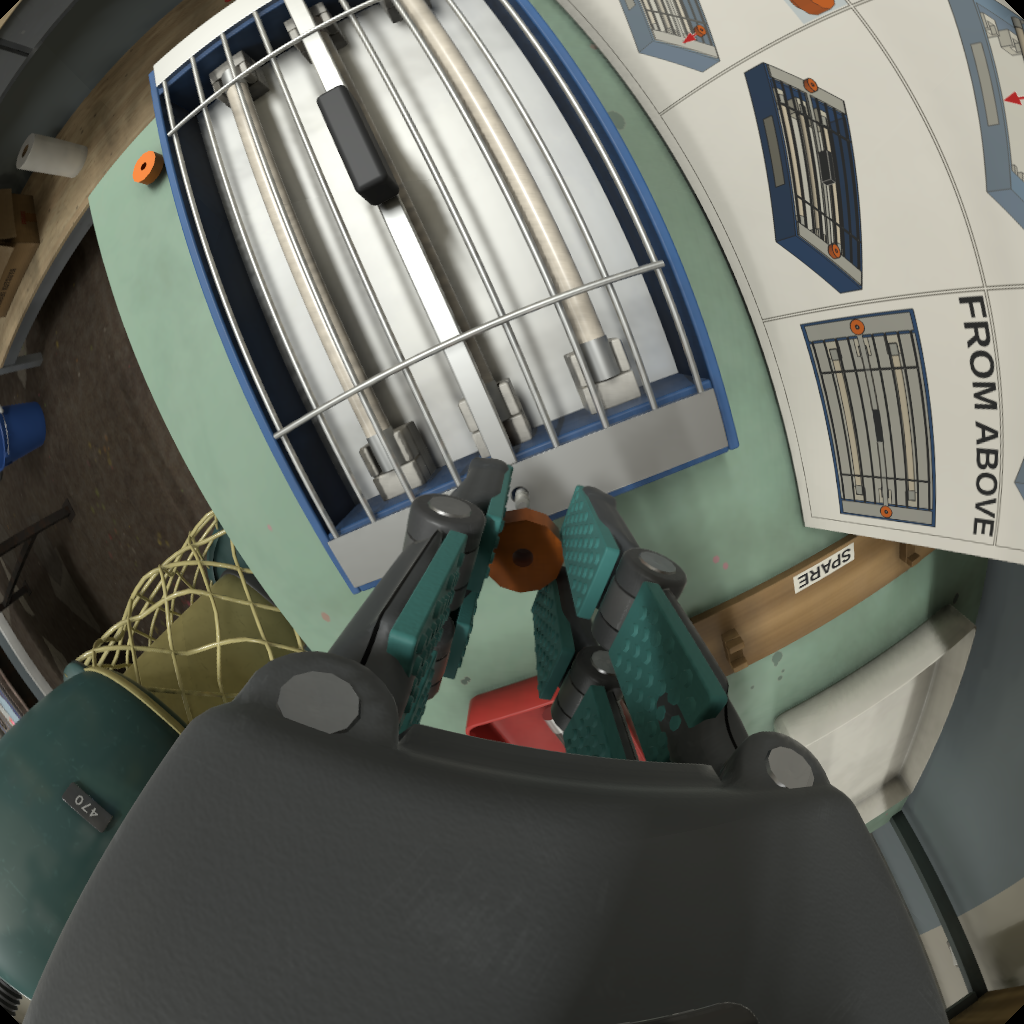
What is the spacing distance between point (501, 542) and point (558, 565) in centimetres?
2.0

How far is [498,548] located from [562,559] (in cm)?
2.0

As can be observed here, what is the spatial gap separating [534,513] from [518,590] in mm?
26

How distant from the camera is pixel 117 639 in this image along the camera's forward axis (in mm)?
549

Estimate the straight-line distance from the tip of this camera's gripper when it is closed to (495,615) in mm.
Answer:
165

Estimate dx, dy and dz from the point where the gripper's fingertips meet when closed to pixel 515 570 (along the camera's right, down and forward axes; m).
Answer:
(-0.002, 0.002, 0.007)

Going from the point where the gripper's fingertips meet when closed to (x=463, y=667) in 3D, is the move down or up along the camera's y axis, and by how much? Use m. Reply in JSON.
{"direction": "down", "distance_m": 0.098}

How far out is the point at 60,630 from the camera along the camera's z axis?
1.483m

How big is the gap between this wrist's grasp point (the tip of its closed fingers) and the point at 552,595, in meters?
0.013

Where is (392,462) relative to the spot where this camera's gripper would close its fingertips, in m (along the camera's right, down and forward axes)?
(-0.056, -0.039, 0.056)

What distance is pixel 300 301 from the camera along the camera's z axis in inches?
7.79

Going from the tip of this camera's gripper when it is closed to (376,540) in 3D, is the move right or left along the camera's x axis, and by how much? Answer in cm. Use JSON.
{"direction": "left", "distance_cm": 6.8}

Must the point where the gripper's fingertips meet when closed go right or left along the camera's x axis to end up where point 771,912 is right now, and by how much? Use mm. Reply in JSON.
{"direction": "right", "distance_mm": 19}

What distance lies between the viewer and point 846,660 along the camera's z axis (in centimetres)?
30.4

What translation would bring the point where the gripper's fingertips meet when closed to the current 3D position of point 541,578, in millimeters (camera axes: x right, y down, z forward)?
(6, 4, 8)

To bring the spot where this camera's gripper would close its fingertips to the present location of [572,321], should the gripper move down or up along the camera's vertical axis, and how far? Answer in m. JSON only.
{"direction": "up", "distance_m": 0.103}

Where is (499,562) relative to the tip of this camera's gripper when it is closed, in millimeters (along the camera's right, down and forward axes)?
(-7, -1, 7)

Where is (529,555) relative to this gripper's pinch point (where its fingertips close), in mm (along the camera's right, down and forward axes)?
(2, -3, 13)

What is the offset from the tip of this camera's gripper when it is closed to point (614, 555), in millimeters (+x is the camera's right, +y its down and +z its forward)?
(20, -7, -33)

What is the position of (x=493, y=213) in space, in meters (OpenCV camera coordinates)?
(-0.009, -0.152, 0.181)
